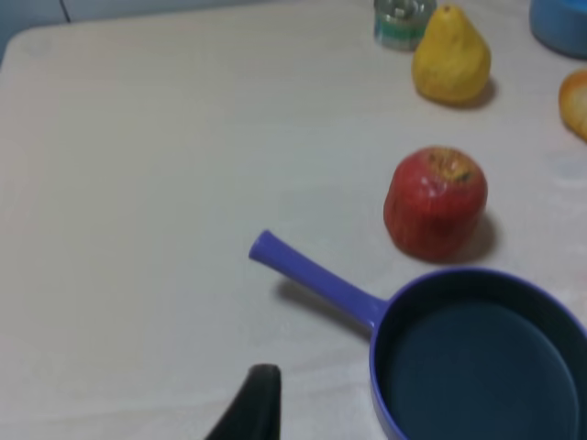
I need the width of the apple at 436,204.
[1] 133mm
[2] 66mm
2
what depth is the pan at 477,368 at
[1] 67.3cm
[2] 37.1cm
2
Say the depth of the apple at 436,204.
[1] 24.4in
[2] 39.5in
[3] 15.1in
3
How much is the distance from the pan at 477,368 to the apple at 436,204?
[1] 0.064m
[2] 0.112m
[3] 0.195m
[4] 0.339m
2
